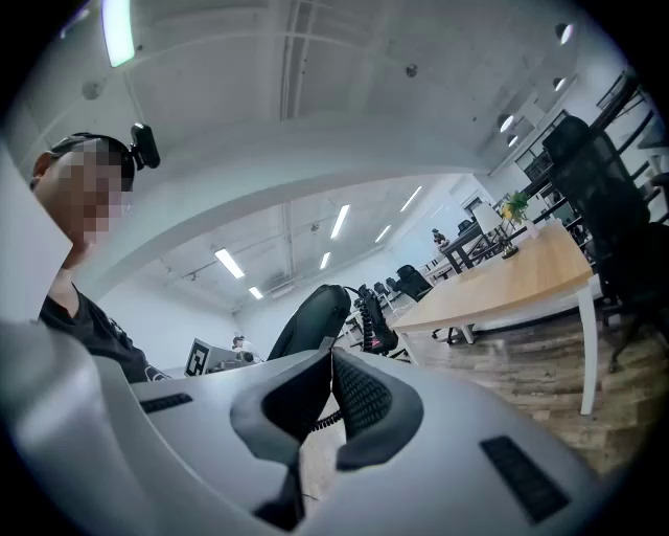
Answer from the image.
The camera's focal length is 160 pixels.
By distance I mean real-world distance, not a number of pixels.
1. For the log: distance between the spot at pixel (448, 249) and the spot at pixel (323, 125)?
That's roughly 197 cm.
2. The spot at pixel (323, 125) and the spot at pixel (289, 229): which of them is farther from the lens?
The more distant is the spot at pixel (289, 229).
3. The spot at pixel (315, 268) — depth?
That's 628 cm.
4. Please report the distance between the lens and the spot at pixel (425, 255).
That's 532 cm.
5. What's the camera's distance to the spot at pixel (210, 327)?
I'd estimate 358 cm.
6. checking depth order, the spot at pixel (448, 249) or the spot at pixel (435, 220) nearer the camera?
The spot at pixel (448, 249) is closer.
